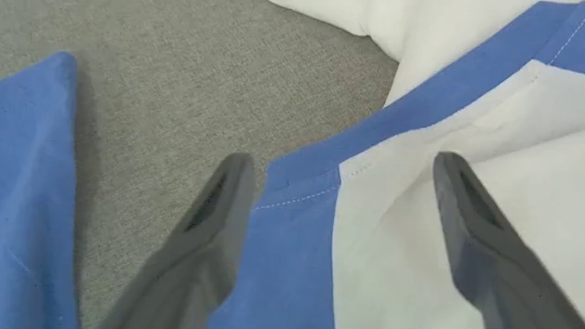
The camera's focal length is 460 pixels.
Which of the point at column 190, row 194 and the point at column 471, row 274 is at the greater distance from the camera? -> the point at column 190, row 194
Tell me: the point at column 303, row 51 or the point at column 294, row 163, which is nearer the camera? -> the point at column 294, row 163
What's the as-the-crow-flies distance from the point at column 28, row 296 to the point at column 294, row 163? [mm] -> about 112 mm
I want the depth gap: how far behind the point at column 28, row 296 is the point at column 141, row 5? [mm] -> about 73 mm
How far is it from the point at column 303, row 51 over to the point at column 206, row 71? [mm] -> about 51 mm
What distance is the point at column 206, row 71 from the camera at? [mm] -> about 243 mm
